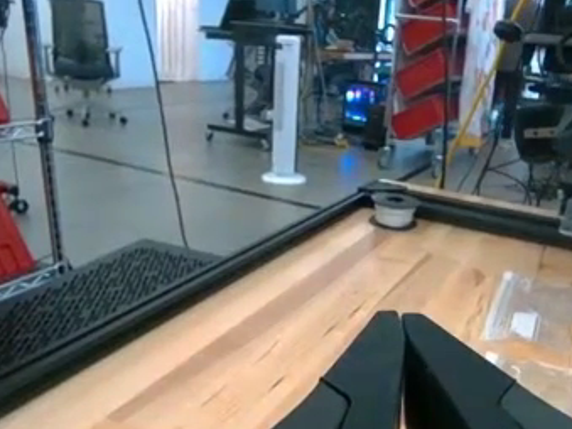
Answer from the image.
Input: How far away does the spot at (208,218) sit from the point where this was shot (centimetres)? Reply in plain English.
Output: Looking through the camera, the spot at (208,218) is about 310.2 centimeters away.
Input: When you look at this picture and think about how far things are from the camera, which would you say is nearer, the spot at (451,355) or the spot at (510,264)? Reply in plain English.
Output: Depth-wise, of the spot at (451,355) and the spot at (510,264), the nearer is the spot at (451,355).
Input: Quick one: depth of the spot at (208,76) (centimetres)? Reply in plain English.
Output: Looking through the camera, the spot at (208,76) is about 548.5 centimeters away.
Input: Tell me the distance from the camera to the spot at (539,404). [centimetres] Reply in plain English.
Output: The distance from the camera to the spot at (539,404) is 6.3 centimeters.
Input: the depth at the spot at (336,372) (centimetres)? Reply in plain English.
Output: The camera sees the spot at (336,372) at a depth of 7.5 centimeters.
